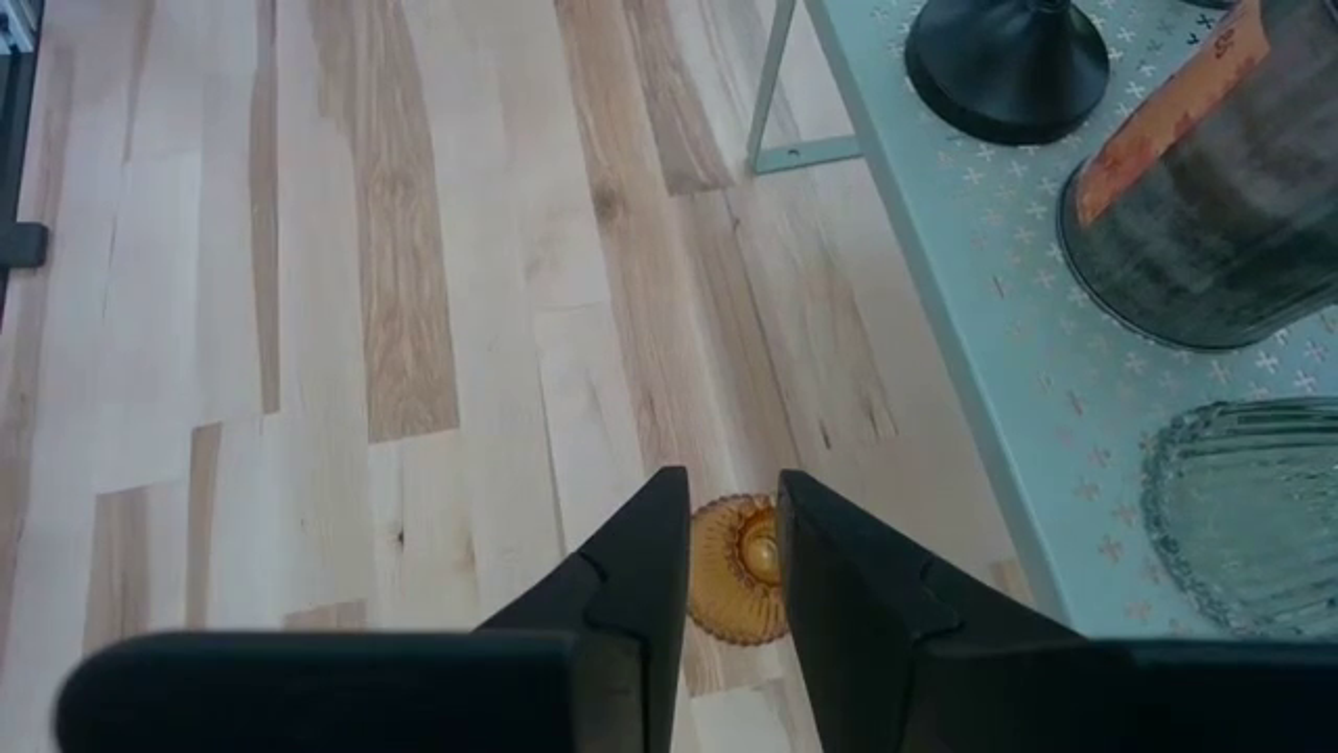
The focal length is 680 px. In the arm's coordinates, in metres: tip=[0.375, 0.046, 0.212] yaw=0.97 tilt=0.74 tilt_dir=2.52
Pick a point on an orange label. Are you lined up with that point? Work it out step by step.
Orange label: at (1201, 84)
Going straight down, the gripper lands at: (684, 597)
Gap right in the picture ≈ 0.117 m
Gap up in the picture ≈ 0.103 m
Picture right, in the arm's axes = (cos(yaw), sin(yaw)) = (cos(0.97), sin(0.97)) = (0.565, 0.825)
Picture up, in the arm's axes = (-sin(yaw), cos(yaw)) = (-0.825, 0.565)
Move = gap right · picture right + gap up · picture up = 0.117 · (0.565, 0.825) + 0.103 · (-0.825, 0.565) = (-0.019, 0.155) m
Goal = tip + move = (0.375, 0.046) + (-0.019, 0.155) = (0.356, 0.201) m
Length of the move = √((-0.019)² + 0.155²) = 0.156 m
Lined up (within 0.02 m)? 0.156 ≥ 0.02, so no
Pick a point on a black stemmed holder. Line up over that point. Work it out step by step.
Black stemmed holder: at (1006, 55)
Going straight down, the gripper lands at: (684, 597)
Gap right in the picture ≈ 0.098 m
Gap up in the picture ≈ 0.154 m
Picture right, in the arm's axes = (cos(yaw), sin(yaw)) = (cos(0.97), sin(0.97)) = (0.565, 0.825)
Picture up, in the arm's axes = (-sin(yaw), cos(yaw)) = (-0.825, 0.565)
Move = gap right · picture right + gap up · picture up = 0.098 · (0.565, 0.825) + 0.154 · (-0.825, 0.565) = (-0.072, 0.168) m
Goal = tip + move = (0.375, 0.046) + (-0.072, 0.168) = (0.303, 0.214) m
Length of the move = √((-0.072)² + 0.168²) = 0.183 m
Lined up already (within 0.02 m)? 0.183 ≥ 0.02, so no
